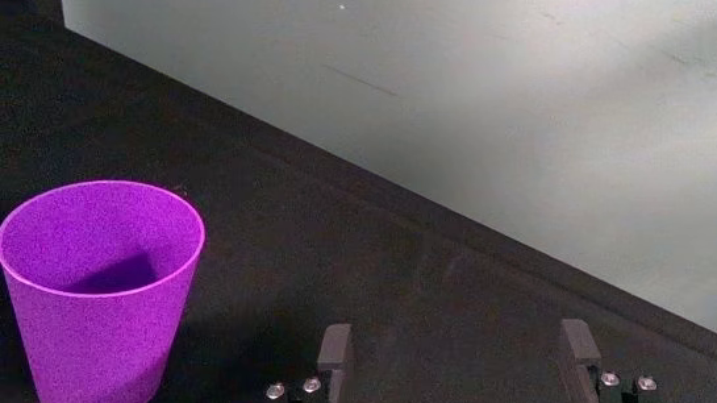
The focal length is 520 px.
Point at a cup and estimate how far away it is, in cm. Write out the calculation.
Position in the image: (100, 253)
Edges: (84, 183), (146, 402)
Size in pixels = √((146 − 84)² + (402 − 183)²) = 228 px
Real size ≈ 9.5 cm
Depth = focal length × real size / size in pixels = 520 × 9.5 / 228 = 21.7 cm
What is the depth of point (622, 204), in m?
0.686
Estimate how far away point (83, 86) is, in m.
0.414
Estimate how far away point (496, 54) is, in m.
0.665
